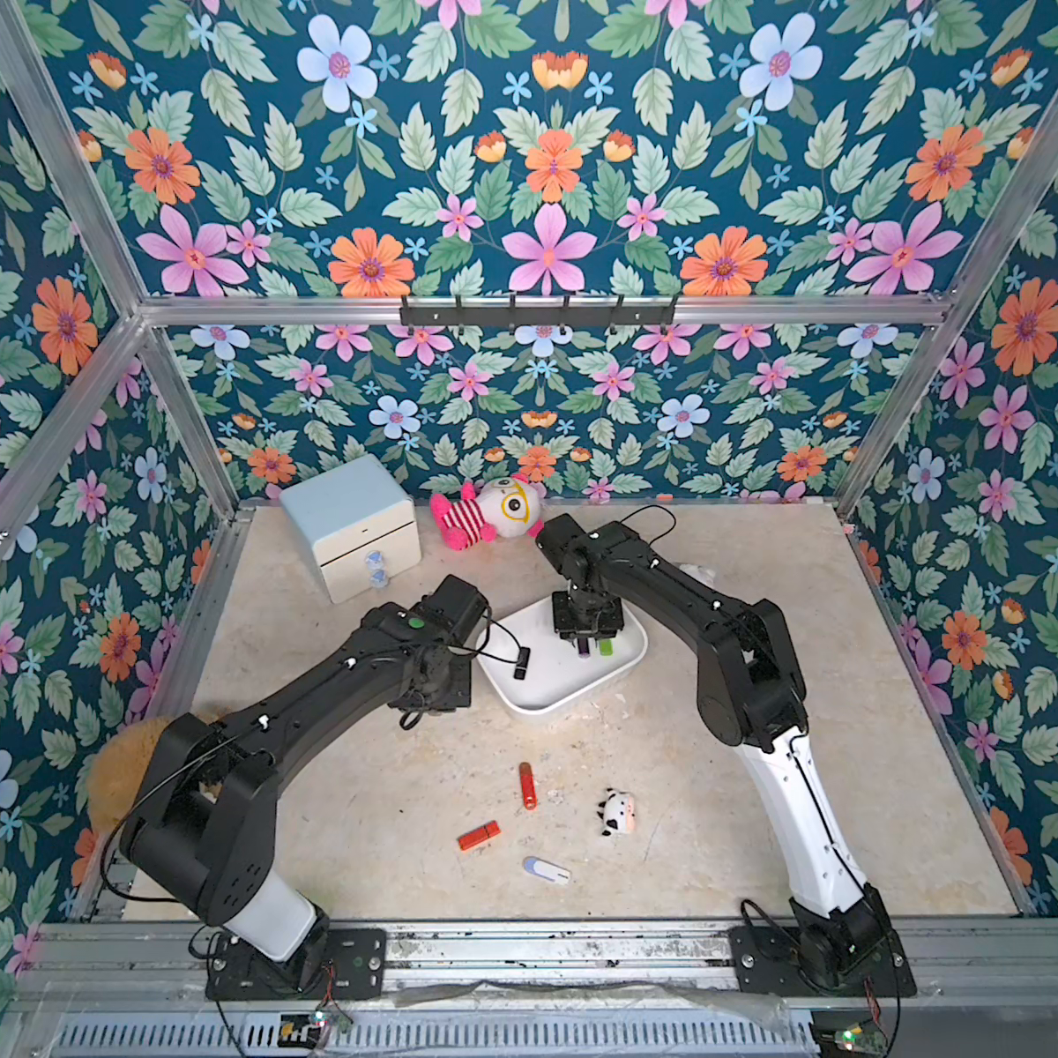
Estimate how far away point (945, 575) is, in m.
1.00
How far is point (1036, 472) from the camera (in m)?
0.83
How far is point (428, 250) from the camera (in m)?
0.90
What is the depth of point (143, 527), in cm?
102.9
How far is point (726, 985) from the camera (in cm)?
74.2
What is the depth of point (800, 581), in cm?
112.2
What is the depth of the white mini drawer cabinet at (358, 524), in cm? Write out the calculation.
Edge pixels: (329, 469), (386, 580)
Actual span ~ 20.1 cm
Span in the image = sqrt((386 - 329)**2 + (580 - 469)**2) = 125 px
Focal length ~ 650 px
Distance from the camera = focal length * actual span / span in the image = 650 * 20.1 / 125 = 104.5 cm
